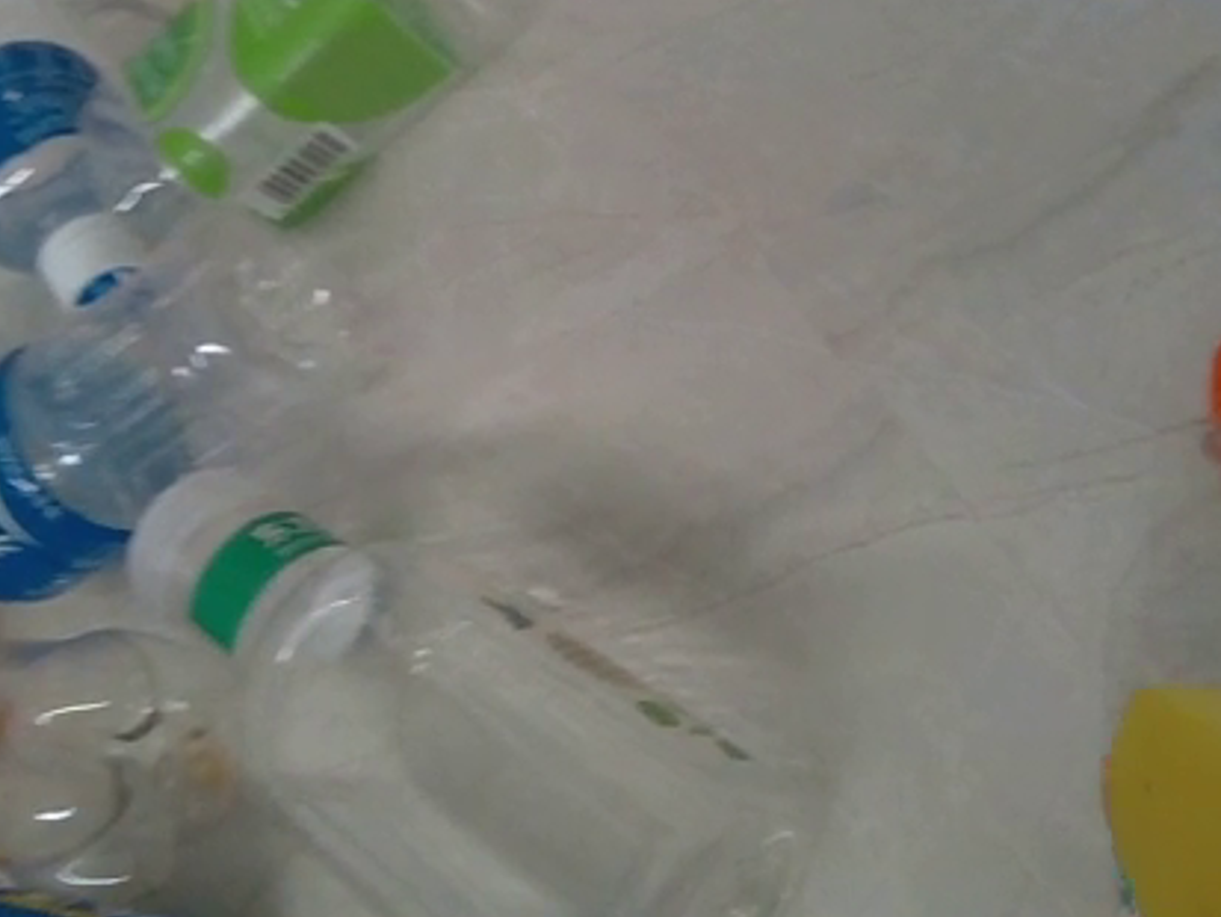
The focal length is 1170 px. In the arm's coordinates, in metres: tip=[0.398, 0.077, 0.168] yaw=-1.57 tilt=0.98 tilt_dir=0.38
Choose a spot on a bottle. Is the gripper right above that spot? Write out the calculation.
Bottle: at (575, 856)
Spot straight below the gripper: (933, 796)
Gap right in the image ≈ -0.051 m
Gap up in the image ≈ -0.009 m
Image right, in the arm's axes = (cos(yaw), sin(yaw)) = (cos(-1.57), sin(-1.57)) = (0.001, -1.000)
Image up, in the arm's axes = (-sin(yaw), cos(yaw)) = (1.000, 0.001)
Move = gap right * image right + gap up * image up = -0.051 * (0.001, -1.000) + (-0.009) * (1.000, 0.001) = (-0.009, 0.051) m
Target = tip + move = (0.398, 0.077) + (-0.009, 0.051) = (0.389, 0.128) m
Length of the move = sqrt((-0.009)^2 + 0.051^2) = 0.052 m
Lined up (within 0.02 m)? 0.052 >= 0.02, so no
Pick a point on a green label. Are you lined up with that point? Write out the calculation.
Green label: at (273, 539)
Spot straight below the gripper: (933, 796)
Gap right in the image ≈ -0.128 m
Gap up in the image ≈ 0.056 m
Image right, in the arm's axes = (cos(yaw), sin(yaw)) = (cos(-1.57), sin(-1.57)) = (0.001, -1.000)
Image up, in the arm's axes = (-sin(yaw), cos(yaw)) = (1.000, 0.001)
Move = gap right * image right + gap up * image up = -0.128 * (0.001, -1.000) + 0.056 * (1.000, 0.001) = (0.056, 0.128) m
Target = tip + move = (0.398, 0.077) + (0.056, 0.128) = (0.454, 0.205) m
Length of the move = sqrt(0.056^2 + 0.128^2) = 0.140 m
Lined up (within 0.02 m)? 0.140 >= 0.02, so no
